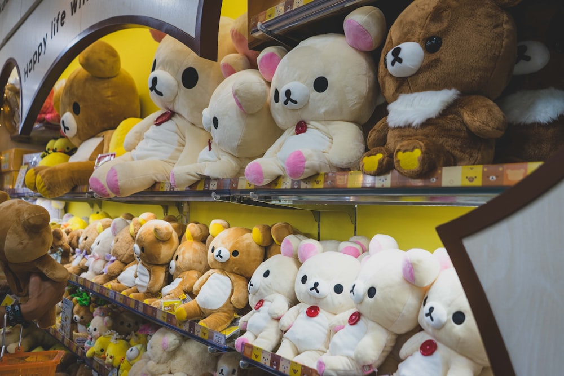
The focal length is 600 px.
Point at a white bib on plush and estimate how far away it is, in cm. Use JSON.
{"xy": [215, 292], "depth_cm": 158.7}
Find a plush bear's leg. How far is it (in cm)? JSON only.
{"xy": [136, 176], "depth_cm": 163.3}
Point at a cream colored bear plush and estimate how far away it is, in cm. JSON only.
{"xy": [321, 99], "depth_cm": 134.3}
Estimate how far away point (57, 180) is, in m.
1.914
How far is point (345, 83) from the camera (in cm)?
132.1
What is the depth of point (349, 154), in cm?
129.6
